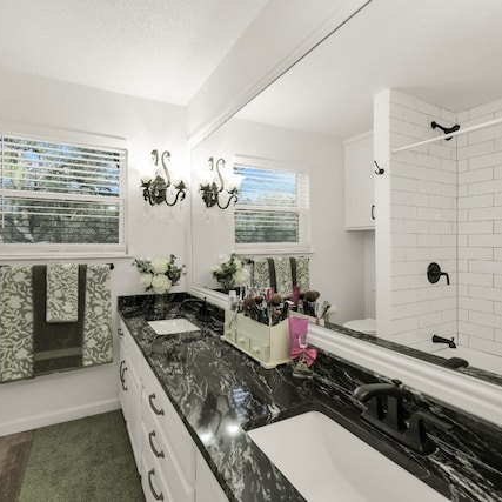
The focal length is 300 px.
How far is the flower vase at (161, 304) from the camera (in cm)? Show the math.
Opposite edges: (161, 293), (161, 318)
Actual size ≈ 20.7 cm
Apparent size = 318 - 293 = 25 px
Depth = focal length · actual size / apparent size = 300 · 20.7 / 25 = 248.4 cm
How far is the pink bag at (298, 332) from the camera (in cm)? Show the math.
Opposite edges: (298, 317), (298, 348)
Actual size ≈ 12.5 cm
Apparent size = 348 - 317 = 31 px
Depth = focal length · actual size / apparent size = 300 · 12.5 / 31 = 121.0 cm
